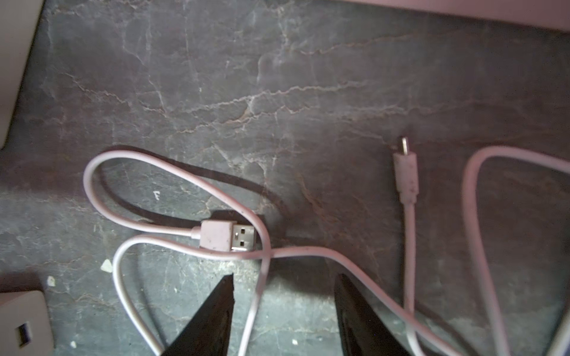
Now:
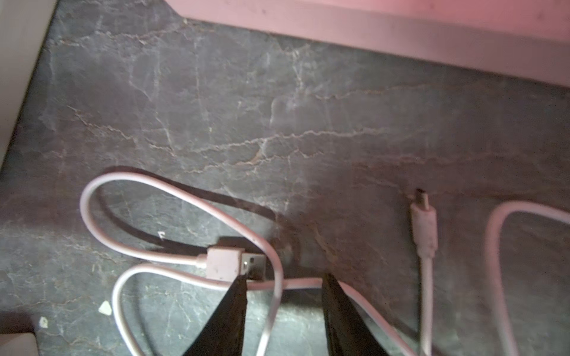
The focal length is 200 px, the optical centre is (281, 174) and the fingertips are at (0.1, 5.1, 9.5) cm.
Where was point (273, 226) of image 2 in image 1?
[261, 182]
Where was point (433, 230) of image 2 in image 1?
[413, 174]
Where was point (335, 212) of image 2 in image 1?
[321, 166]
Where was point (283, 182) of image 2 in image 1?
[271, 139]
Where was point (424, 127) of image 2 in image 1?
[406, 78]
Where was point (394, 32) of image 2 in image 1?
out of view
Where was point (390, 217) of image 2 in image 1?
[374, 168]
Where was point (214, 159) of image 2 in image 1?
[205, 118]
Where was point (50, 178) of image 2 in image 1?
[52, 144]
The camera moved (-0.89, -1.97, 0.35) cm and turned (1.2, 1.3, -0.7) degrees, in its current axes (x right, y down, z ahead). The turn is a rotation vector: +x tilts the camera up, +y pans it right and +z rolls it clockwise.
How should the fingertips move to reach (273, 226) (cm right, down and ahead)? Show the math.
Same point in image 1: (261, 182)
Lens distortion: small
With the camera's turn undone = (261, 182) rotated by (-1.2, -1.3, 0.7) degrees = (256, 186)
Disparity in y = 186 − 226 = -40 px
Pixels from centre = 186 − 174 = 12 px
Depth = (focal length × move down − pixels from centre × move ahead) / disparity = (200 × (-1.97) − 12 × 0.35) / (-40) = (-394 − 4.2) / (-40) = -398.2 / (-40) = 10.0 cm
Right of the camera ≈ -0.4 cm
Down from the camera ≈ 2.4 cm
Offset = (right, down, depth) − fingertips = (-0.4, 2.4, 10.0) − (0.1, 5.1, 9.5) = (-0.5, -2.7, 0.5) cm
Between the fingers? no
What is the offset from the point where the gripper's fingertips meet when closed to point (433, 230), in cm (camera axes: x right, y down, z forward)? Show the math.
Same point in image 1: (413, 174)
Lens distortion: small
With the camera's turn undone = (413, 174) rotated by (-1.2, -1.3, 0.7) degrees = (407, 180)
Disparity in y = 180 − 230 = -50 px
Pixels from centre = 180 − 174 = 6 px
Depth = (focal length × move down − pixels from centre × move ahead) / disparity = (200 × (-1.97) − 6 × 0.35) / (-50) = (-394 − 2.1) / (-50) = -396.1 / (-50) = 7.9 cm
Right of the camera = (x − centre x) × depth / focal length = (433 − 281) × 7.9 / 200 = 6.0 cm
Down from the camera = (y − centre y) × depth / focal length = (230 − 174) × 7.9 / 200 = 2.2 cm
Offset = (right, down, depth) − fingertips = (6.0, 2.2, 7.9) − (0.1, 5.1, 9.5) = (5.9, -2.9, -1.6) cm
Between the fingers? no
